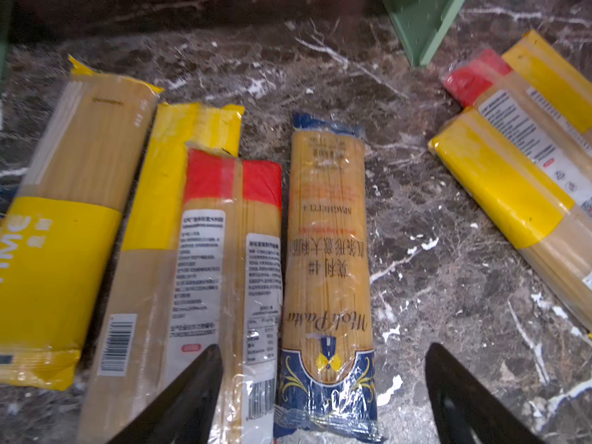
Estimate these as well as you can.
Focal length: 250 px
Looking at the blue-ended pack at (327, 250) and the yellow-banded pack at (50, 238), the one lying farther from the gripper's fingertips is the yellow-banded pack.
To avoid the red-capped pack at (227, 238), the gripper should sidestep right.
